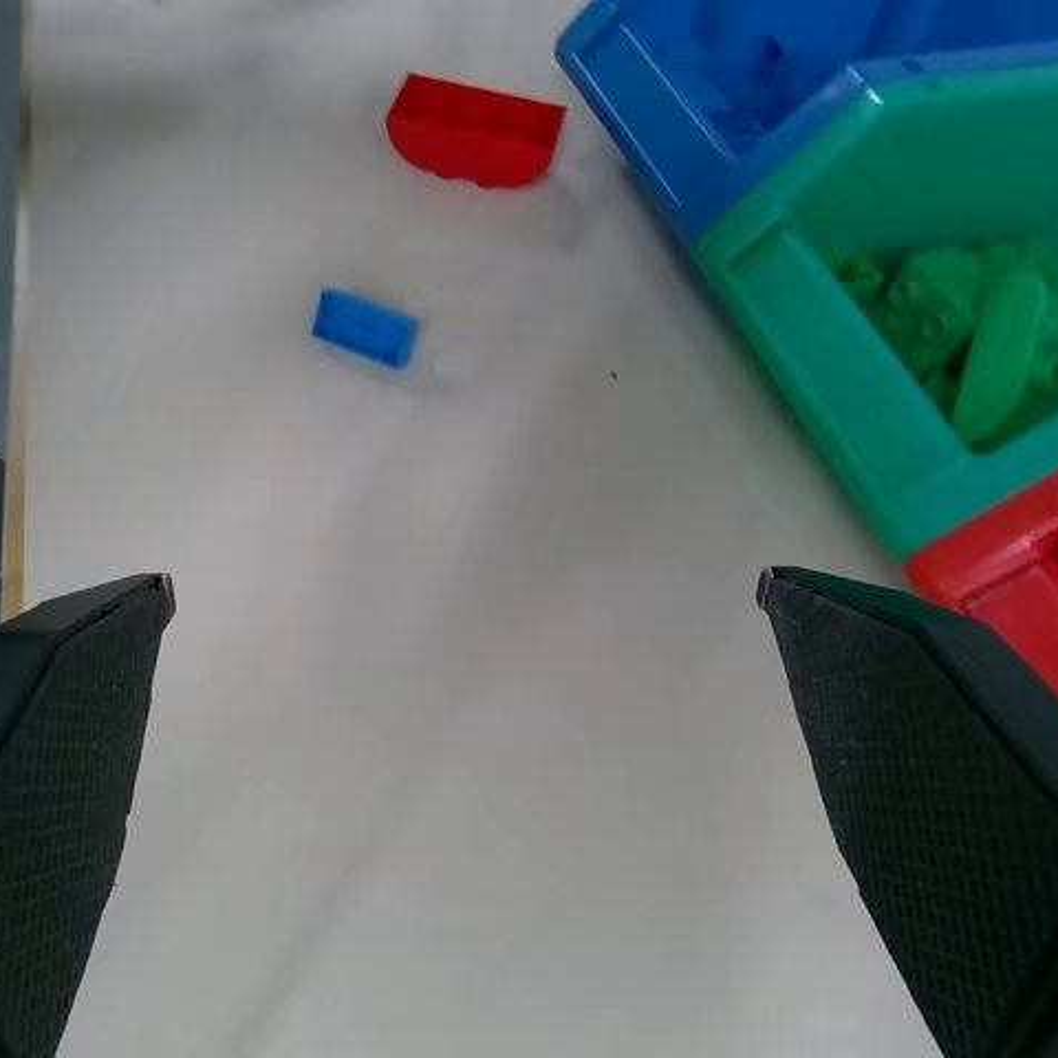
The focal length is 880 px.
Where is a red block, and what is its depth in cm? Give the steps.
Location: (483, 137)
Opposite edges: (388, 116), (553, 153)
Span in pixels = sqrt((553 - 388)^2 + (153 - 116)^2) = 169 px
True span: about 6.1 cm
Distance = focal length * true span / span in pixels = 880 * 6.1 / 169 = 31.8 cm
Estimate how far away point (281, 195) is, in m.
0.33
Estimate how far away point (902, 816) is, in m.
0.08
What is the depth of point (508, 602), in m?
0.24
